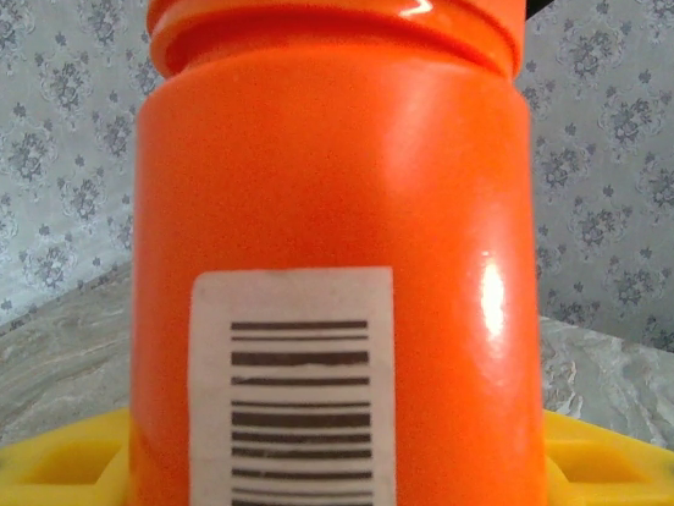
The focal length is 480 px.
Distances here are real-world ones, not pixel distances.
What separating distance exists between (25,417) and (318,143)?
0.453 m

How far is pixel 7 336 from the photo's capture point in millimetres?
475

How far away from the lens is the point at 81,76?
513mm

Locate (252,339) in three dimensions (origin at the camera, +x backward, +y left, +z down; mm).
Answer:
(-45, 8, 8)

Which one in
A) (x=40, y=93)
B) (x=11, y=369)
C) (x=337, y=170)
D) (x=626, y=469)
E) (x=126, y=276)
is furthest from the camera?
(x=126, y=276)

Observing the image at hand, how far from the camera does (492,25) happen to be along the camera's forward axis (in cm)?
5.2

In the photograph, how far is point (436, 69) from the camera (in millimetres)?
45

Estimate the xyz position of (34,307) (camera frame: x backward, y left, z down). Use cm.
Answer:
(-52.9, 34.0, 6.1)

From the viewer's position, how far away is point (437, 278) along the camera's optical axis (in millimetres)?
45

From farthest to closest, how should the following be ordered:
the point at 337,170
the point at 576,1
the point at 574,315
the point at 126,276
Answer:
the point at 574,315, the point at 126,276, the point at 576,1, the point at 337,170

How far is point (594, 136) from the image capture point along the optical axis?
0.553 meters

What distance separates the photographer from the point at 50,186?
0.513 meters

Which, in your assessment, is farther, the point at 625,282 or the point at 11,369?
the point at 625,282

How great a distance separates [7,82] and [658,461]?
0.559 m

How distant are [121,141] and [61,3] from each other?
0.162m

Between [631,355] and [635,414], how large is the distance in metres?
0.102

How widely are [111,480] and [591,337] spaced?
1.922 ft

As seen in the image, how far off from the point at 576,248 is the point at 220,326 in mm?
643

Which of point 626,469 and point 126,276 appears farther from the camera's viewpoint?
point 126,276

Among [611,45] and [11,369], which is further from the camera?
[611,45]

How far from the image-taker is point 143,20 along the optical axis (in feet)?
1.868

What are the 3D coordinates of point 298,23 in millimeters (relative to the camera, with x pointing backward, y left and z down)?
(-46, 4, -23)

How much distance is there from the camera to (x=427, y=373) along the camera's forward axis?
46 mm
